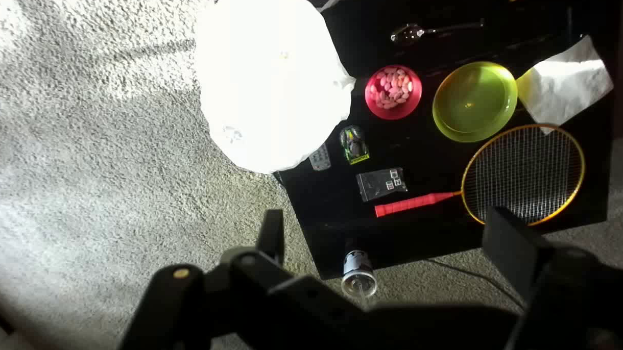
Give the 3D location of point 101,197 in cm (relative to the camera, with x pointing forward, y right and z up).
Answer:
(153.2, -85.3, -9.1)

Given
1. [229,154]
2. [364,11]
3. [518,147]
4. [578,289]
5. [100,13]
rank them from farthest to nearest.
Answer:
[100,13] > [518,147] > [364,11] > [229,154] > [578,289]

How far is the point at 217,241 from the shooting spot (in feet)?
5.17

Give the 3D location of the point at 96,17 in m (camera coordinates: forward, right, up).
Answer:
(1.219, -0.692, 0.509)

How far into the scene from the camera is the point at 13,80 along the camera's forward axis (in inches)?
52.57

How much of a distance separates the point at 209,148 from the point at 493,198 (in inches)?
38.24

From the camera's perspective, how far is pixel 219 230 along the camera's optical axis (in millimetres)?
1553

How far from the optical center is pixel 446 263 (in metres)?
1.56

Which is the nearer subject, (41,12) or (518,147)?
(518,147)

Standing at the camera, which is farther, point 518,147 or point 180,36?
point 180,36

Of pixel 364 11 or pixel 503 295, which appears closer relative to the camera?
pixel 364 11

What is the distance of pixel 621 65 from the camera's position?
90.0 centimetres

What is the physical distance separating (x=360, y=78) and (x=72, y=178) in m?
1.27

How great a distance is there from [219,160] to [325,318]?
4.538ft

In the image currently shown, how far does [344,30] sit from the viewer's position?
805 millimetres

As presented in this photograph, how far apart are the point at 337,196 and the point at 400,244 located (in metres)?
0.23

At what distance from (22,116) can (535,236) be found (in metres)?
1.72

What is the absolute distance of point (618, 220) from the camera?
1.37 m

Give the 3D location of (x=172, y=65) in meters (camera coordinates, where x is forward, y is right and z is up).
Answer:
(1.273, -0.470, 0.371)

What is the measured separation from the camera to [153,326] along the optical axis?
88mm

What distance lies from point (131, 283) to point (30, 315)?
0.64 m

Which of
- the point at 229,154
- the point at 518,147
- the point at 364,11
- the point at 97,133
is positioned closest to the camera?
the point at 229,154

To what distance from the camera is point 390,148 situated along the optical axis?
3.000 feet
